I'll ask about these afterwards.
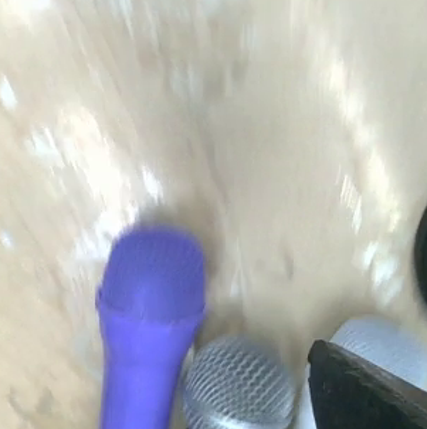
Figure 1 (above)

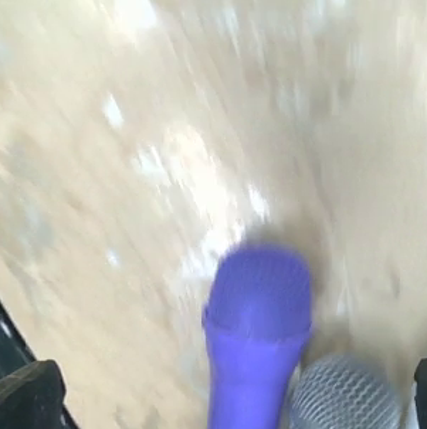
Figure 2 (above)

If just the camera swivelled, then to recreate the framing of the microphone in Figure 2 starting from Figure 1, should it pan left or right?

left

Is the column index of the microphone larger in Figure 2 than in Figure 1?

yes

